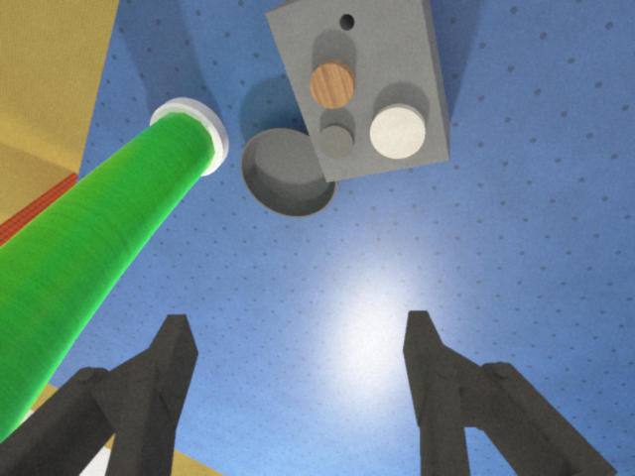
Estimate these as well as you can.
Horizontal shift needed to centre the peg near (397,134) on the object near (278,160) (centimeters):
14.7
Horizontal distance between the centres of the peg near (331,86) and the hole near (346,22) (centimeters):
4.5
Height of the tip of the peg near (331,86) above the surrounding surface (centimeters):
1.0
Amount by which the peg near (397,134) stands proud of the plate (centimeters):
0.8
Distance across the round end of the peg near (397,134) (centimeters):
4.4
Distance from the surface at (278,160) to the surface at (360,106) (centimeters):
15.9
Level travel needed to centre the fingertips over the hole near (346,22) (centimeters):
5.3
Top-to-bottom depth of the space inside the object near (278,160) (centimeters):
2.1
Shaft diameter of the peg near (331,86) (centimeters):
3.5
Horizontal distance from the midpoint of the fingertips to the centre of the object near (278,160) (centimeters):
16.5
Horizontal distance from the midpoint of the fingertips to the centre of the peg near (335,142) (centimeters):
6.5
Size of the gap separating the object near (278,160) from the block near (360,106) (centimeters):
0.7
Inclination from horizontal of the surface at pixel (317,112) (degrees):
0
